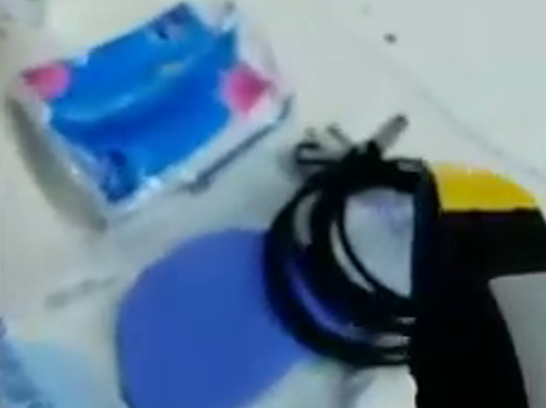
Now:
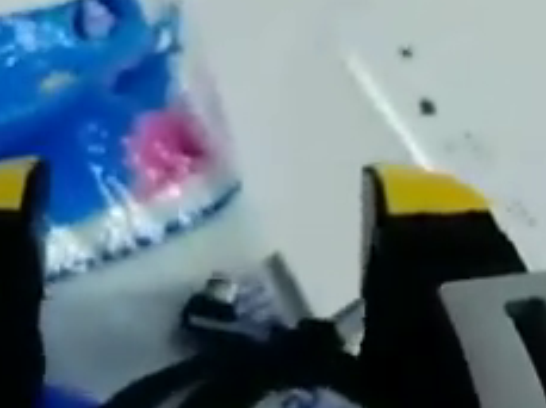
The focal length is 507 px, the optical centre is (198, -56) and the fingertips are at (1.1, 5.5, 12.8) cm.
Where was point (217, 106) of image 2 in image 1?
[270, 56]
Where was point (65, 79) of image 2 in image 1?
[174, 66]
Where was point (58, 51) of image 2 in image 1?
[159, 50]
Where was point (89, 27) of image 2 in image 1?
[168, 32]
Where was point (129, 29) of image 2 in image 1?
[197, 28]
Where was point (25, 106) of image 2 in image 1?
[150, 86]
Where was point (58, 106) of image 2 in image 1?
[175, 81]
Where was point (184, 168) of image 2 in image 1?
[258, 96]
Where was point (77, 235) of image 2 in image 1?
[212, 146]
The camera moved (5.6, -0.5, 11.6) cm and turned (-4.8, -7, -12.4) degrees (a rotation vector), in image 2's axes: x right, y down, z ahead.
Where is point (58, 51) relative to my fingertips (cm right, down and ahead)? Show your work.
In image 1: (159, 50)
Lens distortion: small
Corrected for the turn = (159, 50) rotated by (4.8, 7, 12.4) degrees = (204, 2)
Parallax in x = 204 - 58 = 146 px
Pixels from centre = 204 - 198 = 6 px
Depth = (focal length · move right - pixels from centre · move ahead) / parallax = (507 · 5.6 - 6 · 11.6) / 146 = (2839.2 - 69.6) / 146 = 2769.6 / 146 = 19.0 cm
Right of the camera ≈ -5.5 cm
Down from the camera ≈ 4.2 cm
Offset = (right, down, depth) - fingertips = (-5.5, 4.2, 19.0) - (1.1, 5.5, 12.8) = (-6.6, -1.3, 6.2) cm
If I closed now, would that point be between the fingertips? no
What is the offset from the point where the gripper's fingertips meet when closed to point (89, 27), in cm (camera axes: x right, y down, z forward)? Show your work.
In image 1: (168, 32)
Lens distortion: small
Corrected for the turn = (168, 32) rotated by (4.8, 7, 12.4) degrees = (216, -13)
Parallax in x = 216 - 89 = 127 px
Pixels from centre = 216 - 198 = 18 px
Depth = (focal length · move right - pixels from centre · move ahead) / parallax = (507 · 5.6 - 18 · 11.6) / 127 = (2839.2 - 208.8) / 127 = 2630.4 / 127 = 20.7 cm
Right of the camera ≈ -4.6 cm
Down from the camera ≈ 3.5 cm
Offset = (right, down, depth) - fingertips = (-4.6, 3.5, 20.7) - (1.1, 5.5, 12.8) = (-5.7, -2.0, 7.9) cm
If I closed now, would that point be between the fingertips? no
